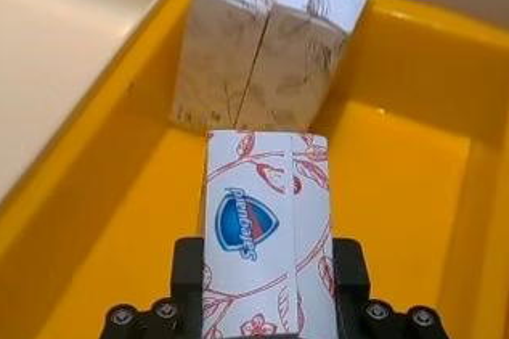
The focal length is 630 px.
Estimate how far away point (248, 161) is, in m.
0.17
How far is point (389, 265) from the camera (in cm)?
30.3
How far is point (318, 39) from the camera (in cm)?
26.6
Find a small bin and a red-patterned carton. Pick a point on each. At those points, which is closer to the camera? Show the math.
Small bin: pixel (427, 113), depth ≈ 35.0 cm
Red-patterned carton: pixel (267, 298), depth ≈ 15.1 cm
Compare the depths: 15.1 < 35.0
Closer: red-patterned carton
